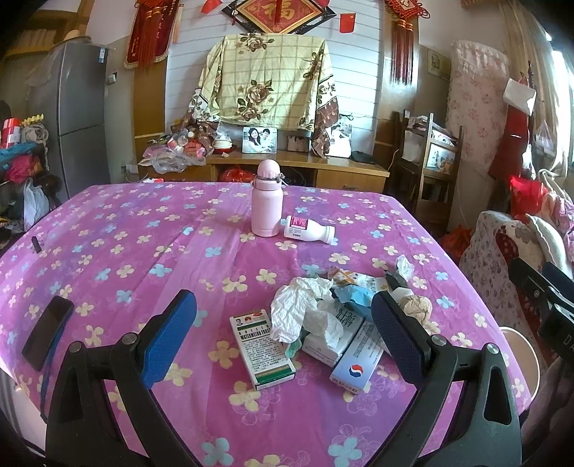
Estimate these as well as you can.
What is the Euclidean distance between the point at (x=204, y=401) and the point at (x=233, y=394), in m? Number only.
0.037
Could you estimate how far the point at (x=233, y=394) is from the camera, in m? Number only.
0.204
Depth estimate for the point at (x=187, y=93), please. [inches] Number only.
54.3
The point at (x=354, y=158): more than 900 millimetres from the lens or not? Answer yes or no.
yes
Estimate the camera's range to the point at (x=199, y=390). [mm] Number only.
201
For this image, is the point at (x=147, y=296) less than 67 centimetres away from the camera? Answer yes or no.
yes
